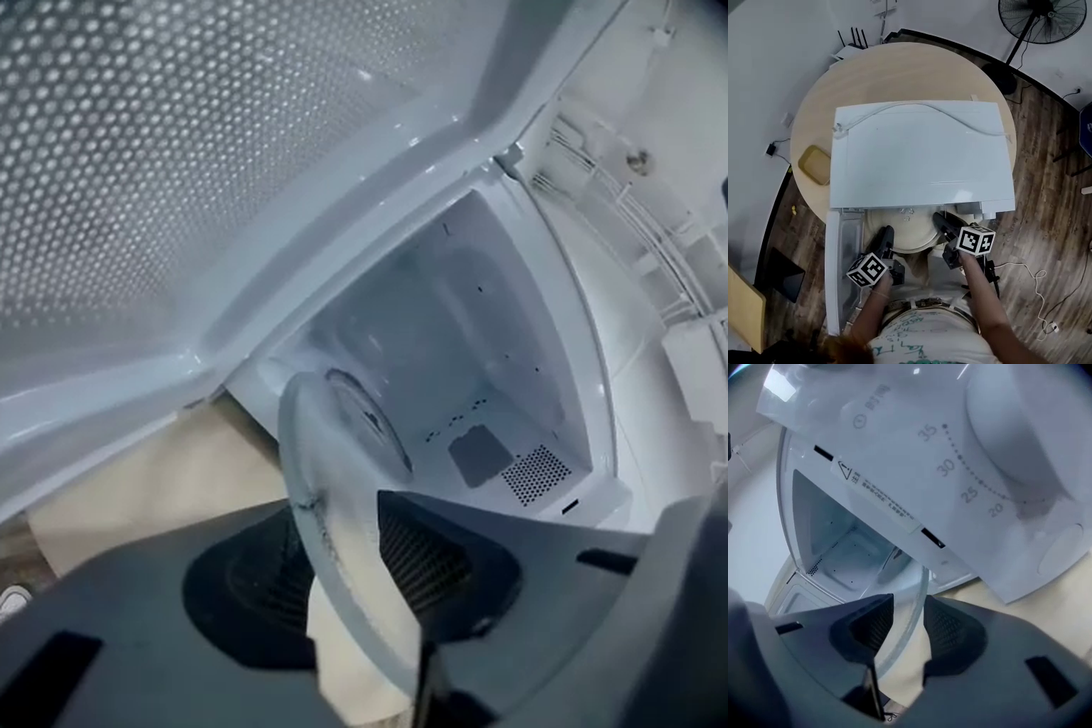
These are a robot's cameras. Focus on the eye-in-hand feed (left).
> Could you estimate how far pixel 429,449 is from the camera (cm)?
Somewhere near 38.4 cm.
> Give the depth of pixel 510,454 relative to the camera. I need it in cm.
It's roughly 26.9 cm from the lens.
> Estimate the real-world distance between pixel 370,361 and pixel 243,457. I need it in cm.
Straight line: 29.2 cm.
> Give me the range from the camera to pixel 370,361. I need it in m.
Roughly 0.411 m from the viewpoint.
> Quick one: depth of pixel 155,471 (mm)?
Roughly 85 mm.
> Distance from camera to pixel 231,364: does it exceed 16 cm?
no
